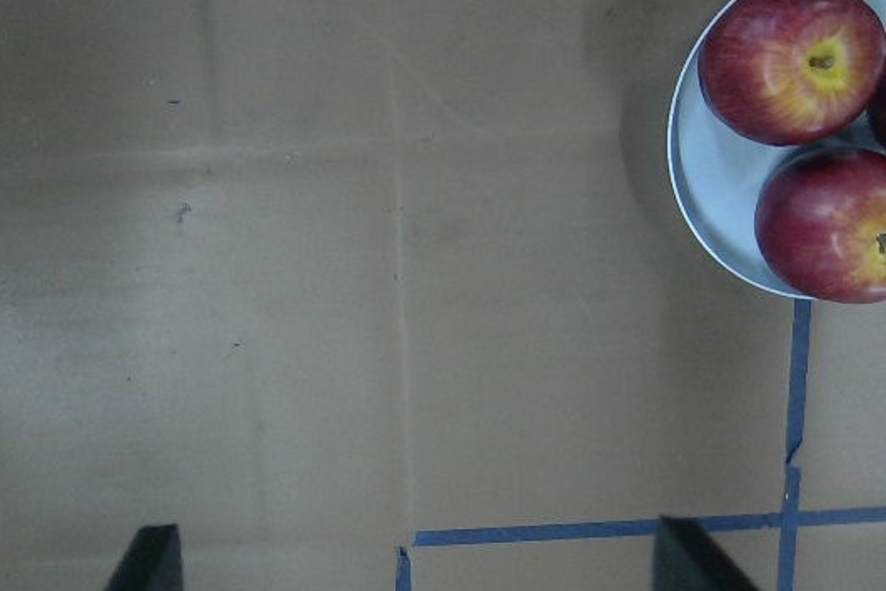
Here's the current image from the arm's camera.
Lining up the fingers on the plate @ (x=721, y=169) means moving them 19.1 centimeters to the right and 8.4 centimeters up.
